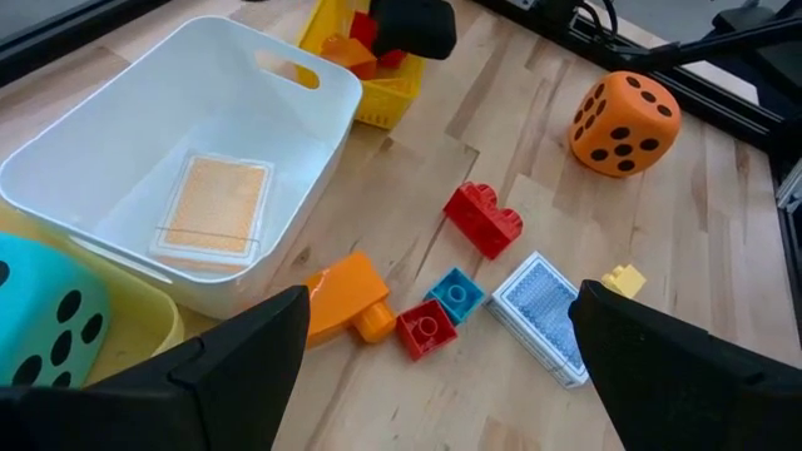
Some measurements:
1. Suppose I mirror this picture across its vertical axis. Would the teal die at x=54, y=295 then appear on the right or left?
Right
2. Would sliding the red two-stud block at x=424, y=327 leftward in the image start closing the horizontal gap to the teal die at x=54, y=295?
Yes
